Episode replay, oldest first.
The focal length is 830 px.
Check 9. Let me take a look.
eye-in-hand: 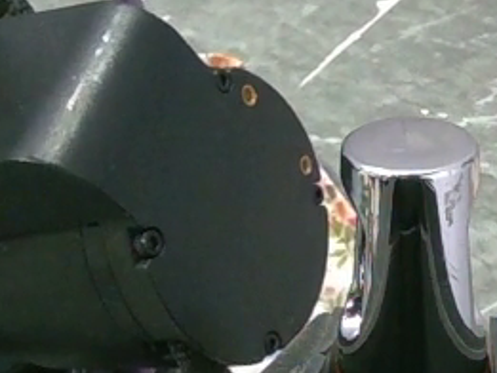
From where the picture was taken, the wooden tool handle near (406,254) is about 100 mm away.
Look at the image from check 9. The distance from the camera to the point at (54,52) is 149 mm.
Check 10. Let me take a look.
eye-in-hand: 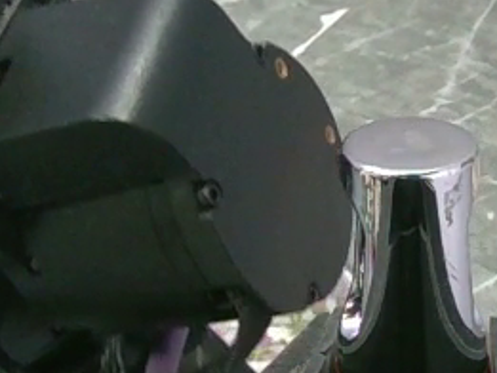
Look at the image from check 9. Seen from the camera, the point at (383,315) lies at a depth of 104 mm.
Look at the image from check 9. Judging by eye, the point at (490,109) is 465 mm from the camera.
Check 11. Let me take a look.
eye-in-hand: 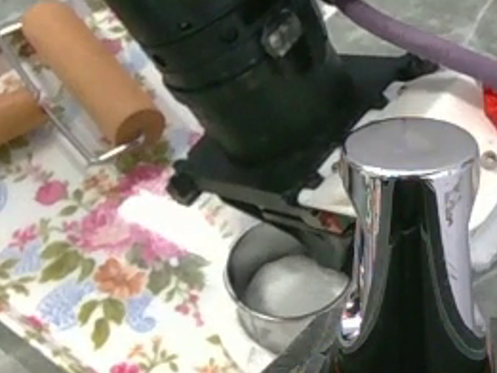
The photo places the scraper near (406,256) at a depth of 99 mm.
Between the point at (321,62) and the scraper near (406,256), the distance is 205 mm.
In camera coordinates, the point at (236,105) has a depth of 294 mm.
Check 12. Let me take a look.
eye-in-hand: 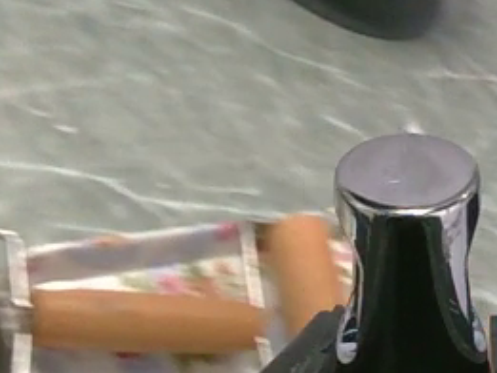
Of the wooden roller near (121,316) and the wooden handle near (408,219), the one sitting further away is the wooden roller.
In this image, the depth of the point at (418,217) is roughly 95 mm.
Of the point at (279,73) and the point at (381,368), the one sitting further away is the point at (279,73).
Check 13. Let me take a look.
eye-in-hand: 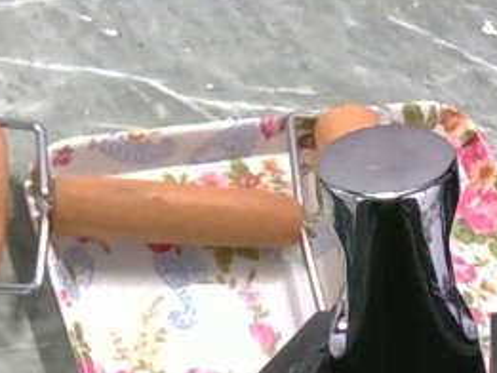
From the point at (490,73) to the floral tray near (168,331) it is 252 mm.
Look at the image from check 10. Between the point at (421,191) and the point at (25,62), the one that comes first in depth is the point at (421,191).
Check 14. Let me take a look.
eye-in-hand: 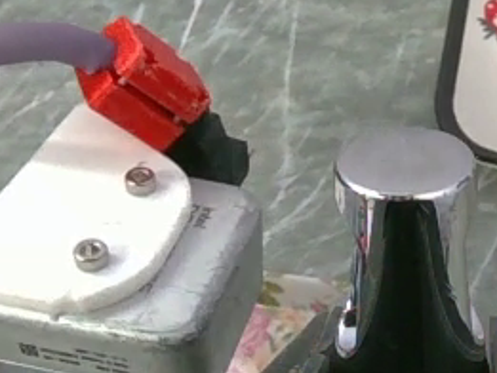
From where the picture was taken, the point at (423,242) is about 96 mm away.
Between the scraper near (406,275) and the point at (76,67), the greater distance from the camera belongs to the point at (76,67).
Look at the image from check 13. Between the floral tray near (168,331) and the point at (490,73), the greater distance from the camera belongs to the point at (490,73).
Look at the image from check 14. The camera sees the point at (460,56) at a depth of 412 mm.
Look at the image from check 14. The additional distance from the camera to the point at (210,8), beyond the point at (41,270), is 378 mm.
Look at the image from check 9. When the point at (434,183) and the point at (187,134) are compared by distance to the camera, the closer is the point at (434,183).
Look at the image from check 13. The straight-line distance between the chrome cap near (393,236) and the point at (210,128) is 270 mm.
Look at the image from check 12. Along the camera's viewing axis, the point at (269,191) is 444 mm out.
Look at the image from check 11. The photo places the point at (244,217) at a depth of 441 mm.
